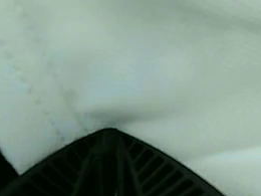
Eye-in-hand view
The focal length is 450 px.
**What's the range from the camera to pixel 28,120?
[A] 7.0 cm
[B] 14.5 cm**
B

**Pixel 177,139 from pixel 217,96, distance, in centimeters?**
2.0 cm

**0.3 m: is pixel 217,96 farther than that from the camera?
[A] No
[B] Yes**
A

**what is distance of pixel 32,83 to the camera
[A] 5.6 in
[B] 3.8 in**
A

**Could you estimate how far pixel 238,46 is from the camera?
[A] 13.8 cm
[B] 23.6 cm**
A

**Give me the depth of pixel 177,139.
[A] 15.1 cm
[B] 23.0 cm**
A

